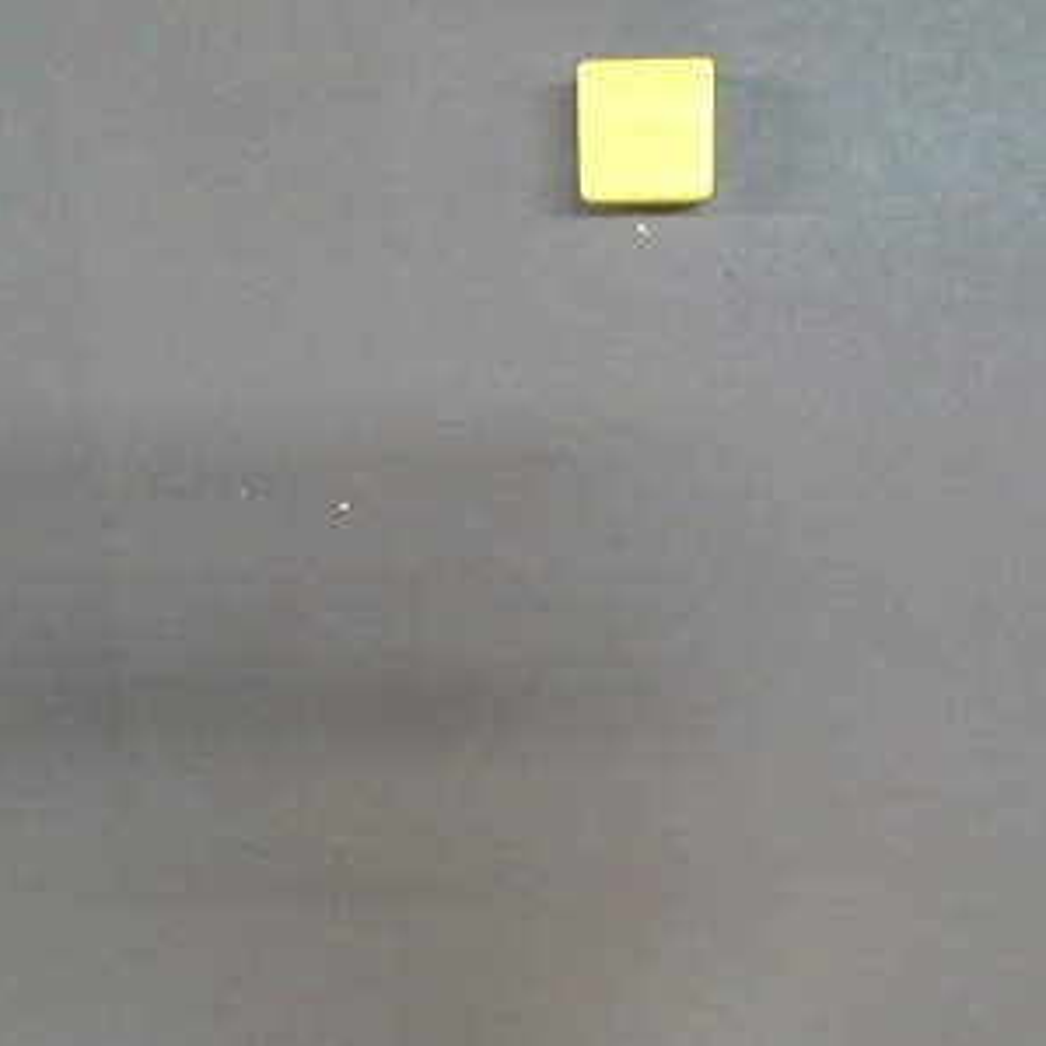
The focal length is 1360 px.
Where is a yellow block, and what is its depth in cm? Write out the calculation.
Pixel: (641, 106)
Opposite edges: (645, 57), (645, 204)
Apparent span = 204 − 57 = 147 px
Physical span ≈ 5.2 cm
Distance from the camera = focal length × physical span ÷ apparent span = 1360 × 5.2 ÷ 147 = 48.1 cm
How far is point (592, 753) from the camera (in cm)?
61.5
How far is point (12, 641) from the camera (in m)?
0.617
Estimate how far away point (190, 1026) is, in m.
0.667
